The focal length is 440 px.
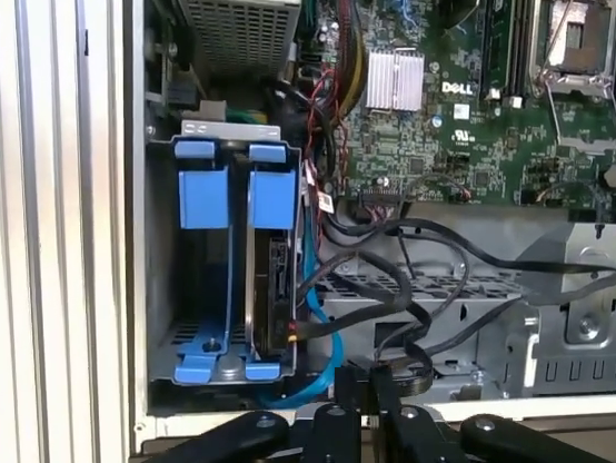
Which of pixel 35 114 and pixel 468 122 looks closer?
pixel 35 114

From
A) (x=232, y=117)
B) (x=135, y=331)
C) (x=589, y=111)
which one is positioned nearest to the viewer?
(x=135, y=331)

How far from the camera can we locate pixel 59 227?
1.101 ft

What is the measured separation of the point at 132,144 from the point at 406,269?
0.830 ft

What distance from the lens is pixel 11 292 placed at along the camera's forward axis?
1.095ft

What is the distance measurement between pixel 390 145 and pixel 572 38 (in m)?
0.182

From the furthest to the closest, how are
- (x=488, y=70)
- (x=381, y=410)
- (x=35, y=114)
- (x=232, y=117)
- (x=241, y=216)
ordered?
(x=488, y=70) → (x=35, y=114) → (x=232, y=117) → (x=241, y=216) → (x=381, y=410)

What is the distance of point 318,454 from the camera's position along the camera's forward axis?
9.2 cm

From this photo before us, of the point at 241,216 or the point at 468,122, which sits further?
the point at 468,122

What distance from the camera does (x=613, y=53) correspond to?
0.368 metres

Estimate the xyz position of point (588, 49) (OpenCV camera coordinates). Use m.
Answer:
(0.237, -0.154, 0.365)

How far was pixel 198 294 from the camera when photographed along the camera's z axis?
32.8 cm

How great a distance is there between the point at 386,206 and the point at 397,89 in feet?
0.297

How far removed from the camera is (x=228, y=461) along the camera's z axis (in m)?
0.093

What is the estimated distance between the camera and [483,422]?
0.338 ft

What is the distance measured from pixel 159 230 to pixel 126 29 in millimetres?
94

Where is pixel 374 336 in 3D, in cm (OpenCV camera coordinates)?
(4.2, 6.7, 27.8)

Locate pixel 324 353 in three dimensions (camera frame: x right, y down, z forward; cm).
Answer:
(1.0, 7.5, 26.7)

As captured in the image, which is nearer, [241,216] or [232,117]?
[241,216]

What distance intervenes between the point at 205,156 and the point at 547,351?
0.262 m

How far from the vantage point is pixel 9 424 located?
33.8cm

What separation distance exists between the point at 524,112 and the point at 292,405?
0.306 metres

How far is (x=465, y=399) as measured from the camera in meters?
0.223
